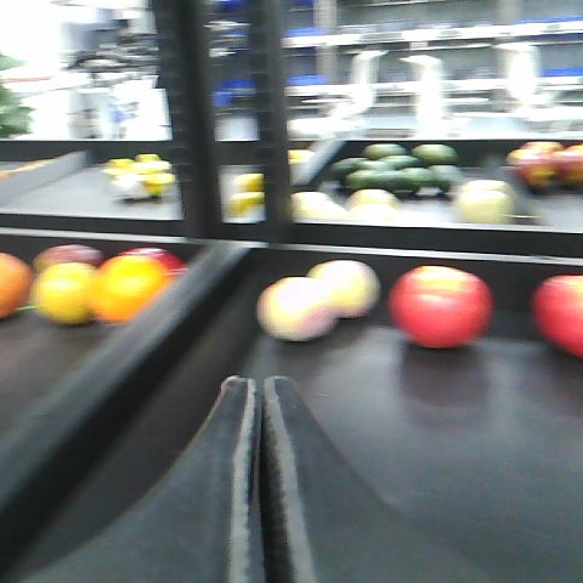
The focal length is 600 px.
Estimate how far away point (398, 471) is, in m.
0.51
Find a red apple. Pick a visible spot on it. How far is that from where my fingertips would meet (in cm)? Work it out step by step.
Where the fingertips would meet: pixel (257, 423), depth ~ 12.0 cm
Red apple: pixel (440, 304), depth ~ 65.3 cm
Ahead = object depth - fingertip depth = 65.3 - 12.0 = 53.3 cm
Right of the fingertips ~ 19.9 cm
Down from the fingertips ~ 0.3 cm
Straight-line distance = sqrt(ahead**2 + right**2 + down**2) = sqrt(53.3**2 + 19.9**2 + 0.3**2) = 56.9 cm
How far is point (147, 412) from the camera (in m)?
0.57
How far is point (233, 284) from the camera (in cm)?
80.0
